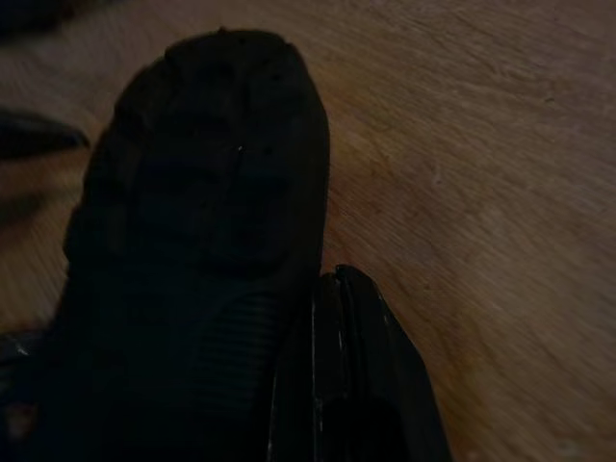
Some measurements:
Which sits in front relative to the camera, the spot at (x=305, y=242) or the spot at (x=15, y=246)? Tell me briefly.

The closer one is the spot at (x=305, y=242).

The spot at (x=500, y=24) and the spot at (x=86, y=186): which is further from the camera? Tell me briefly.

The spot at (x=500, y=24), it's more distant.

Going by depth from the camera, is the spot at (x=332, y=23) the nearer one relative to the sole at pixel (x=192, y=192)? Return a boolean.

False

Let me know the depth of the spot at (x=170, y=326). (Unit: inches) A rough figure will do. Tell me briefly.

Roughly 3 inches from the viewpoint.

What's the camera's distance to the spot at (x=295, y=212)? (Unit: inches) A rough figure will do. Tell me briefly.

Maybe 4 inches.

Estimate how far the spot at (x=295, y=212) lies from the sole at pixel (x=192, y=192) in the physical scene. (Unit: inches) A rough figure will do. Tell me briefly.

Best guess: 1 inch.

How far does the spot at (x=170, y=326) sit from the spot at (x=15, y=246)? (Unit: inches) A rough figure will do. Tell me briefly.

5 inches or so.

